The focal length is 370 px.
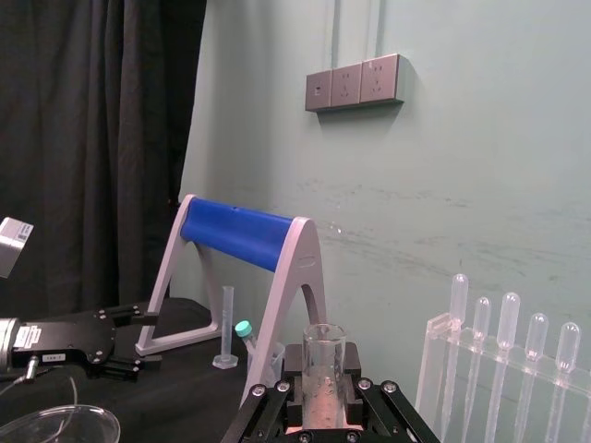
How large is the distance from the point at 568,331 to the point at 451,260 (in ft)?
1.286

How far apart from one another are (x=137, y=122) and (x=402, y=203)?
678mm

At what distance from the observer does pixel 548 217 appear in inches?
22.21

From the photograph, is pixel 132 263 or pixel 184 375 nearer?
pixel 184 375

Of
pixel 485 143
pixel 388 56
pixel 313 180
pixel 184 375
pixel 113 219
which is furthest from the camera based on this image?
pixel 113 219

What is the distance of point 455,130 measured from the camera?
666mm

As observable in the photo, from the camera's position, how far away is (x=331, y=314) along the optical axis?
2.989ft

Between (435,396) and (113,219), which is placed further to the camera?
(113,219)

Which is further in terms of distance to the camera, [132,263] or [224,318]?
[132,263]

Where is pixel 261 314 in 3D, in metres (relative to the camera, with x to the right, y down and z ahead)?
(-0.117, 0.272, 1.139)

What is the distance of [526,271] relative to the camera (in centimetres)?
58.8

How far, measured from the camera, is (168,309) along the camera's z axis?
32.25 inches

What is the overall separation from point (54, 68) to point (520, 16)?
1.159m

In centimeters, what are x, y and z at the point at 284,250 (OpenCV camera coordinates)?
(-1.7, 2.7, 42.7)

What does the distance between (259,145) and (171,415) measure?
31.86 inches

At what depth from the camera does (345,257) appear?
0.870 metres

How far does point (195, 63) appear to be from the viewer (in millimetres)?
1182

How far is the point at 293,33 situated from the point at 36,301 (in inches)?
43.34

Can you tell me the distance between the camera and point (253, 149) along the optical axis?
3.712ft

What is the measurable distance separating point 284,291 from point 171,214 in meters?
0.754

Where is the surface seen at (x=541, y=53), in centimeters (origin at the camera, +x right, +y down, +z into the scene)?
(38.0, -27.2, 56.4)

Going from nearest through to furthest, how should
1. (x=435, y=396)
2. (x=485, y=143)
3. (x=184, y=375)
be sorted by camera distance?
(x=435, y=396)
(x=184, y=375)
(x=485, y=143)

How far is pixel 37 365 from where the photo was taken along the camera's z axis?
0.385 metres
